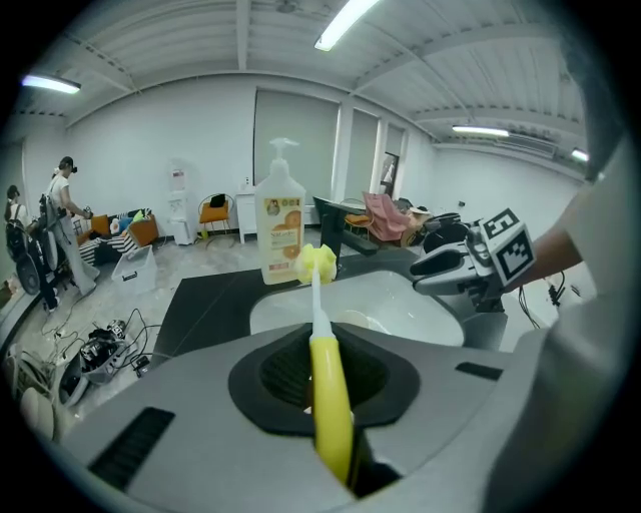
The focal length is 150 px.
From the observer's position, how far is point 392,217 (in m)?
2.332

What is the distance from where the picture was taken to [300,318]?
295 millimetres

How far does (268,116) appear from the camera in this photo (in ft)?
6.305

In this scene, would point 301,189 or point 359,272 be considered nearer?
point 301,189

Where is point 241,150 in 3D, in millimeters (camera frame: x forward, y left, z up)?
(1943, 1194, 1569)

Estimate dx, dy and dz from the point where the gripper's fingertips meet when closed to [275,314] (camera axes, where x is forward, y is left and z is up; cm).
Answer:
(18.7, 9.8, -7.8)

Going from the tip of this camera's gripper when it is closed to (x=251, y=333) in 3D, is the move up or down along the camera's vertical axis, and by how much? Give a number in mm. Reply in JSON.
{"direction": "down", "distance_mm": 95}

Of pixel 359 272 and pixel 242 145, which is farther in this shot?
pixel 242 145

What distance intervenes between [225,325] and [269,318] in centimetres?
8.7

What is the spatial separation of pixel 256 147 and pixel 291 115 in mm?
843

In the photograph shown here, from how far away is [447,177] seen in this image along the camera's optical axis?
337.3cm

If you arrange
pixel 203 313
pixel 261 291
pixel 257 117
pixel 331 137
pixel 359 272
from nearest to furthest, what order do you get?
1. pixel 203 313
2. pixel 261 291
3. pixel 359 272
4. pixel 257 117
5. pixel 331 137

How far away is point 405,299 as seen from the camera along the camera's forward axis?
35.8cm

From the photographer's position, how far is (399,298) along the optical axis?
36.2 cm

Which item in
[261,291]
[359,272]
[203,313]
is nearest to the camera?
[203,313]

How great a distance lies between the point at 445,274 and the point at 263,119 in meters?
2.995

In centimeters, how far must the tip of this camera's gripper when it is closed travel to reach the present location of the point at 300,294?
24.8

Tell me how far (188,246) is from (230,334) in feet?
8.139

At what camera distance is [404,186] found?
136.68 inches

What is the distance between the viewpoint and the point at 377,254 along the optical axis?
0.542 m

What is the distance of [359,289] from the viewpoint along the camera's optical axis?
1.266ft

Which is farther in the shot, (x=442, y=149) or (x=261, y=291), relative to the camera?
(x=442, y=149)

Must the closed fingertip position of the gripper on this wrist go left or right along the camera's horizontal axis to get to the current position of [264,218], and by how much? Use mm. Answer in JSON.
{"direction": "left", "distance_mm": 108}

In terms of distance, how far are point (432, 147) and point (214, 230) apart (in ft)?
19.220

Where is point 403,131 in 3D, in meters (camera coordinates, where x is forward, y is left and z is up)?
(2.942, -2.153, 3.058)

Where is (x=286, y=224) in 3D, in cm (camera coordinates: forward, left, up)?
(29.0, 6.2, 5.2)

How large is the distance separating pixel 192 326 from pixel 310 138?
10.110 ft
